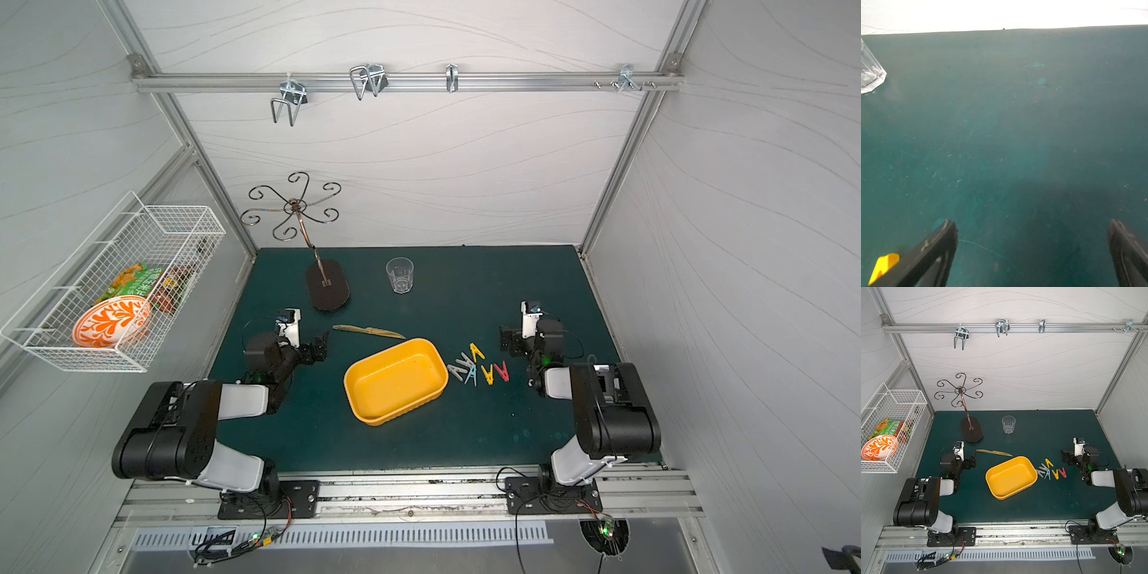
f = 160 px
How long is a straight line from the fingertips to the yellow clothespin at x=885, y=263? About 5.0 inches.
